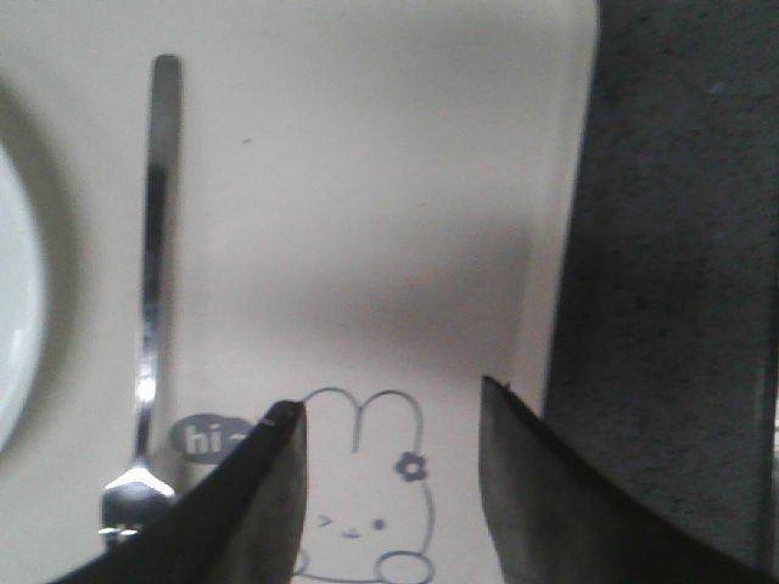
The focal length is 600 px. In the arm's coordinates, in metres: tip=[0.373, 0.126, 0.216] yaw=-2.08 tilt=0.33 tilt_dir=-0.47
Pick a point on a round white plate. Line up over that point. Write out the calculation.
Round white plate: at (20, 246)
Spot straight below the gripper: (401, 359)
Gap right in the image ≈ -0.129 m
Gap up in the image ≈ 0.042 m
Image right, in the arm's axes = (cos(yaw), sin(yaw)) = (cos(-2.08), sin(-2.08)) = (-0.487, -0.873)
Image up, in the arm's axes = (-sin(yaw), cos(yaw)) = (0.873, -0.487)
Move = gap right × image right + gap up × image up = -0.129 × (-0.487, -0.873) + 0.042 × (0.873, -0.487) = (0.099, 0.092) m
New position = tip + move = (0.373, 0.126) + (0.099, 0.092) = (0.472, 0.218) m
Distance to move = √(0.099² + 0.092²) = 0.135 m
Lined up to begin with (within 0.02 m)? 0.135 ≥ 0.02, so no
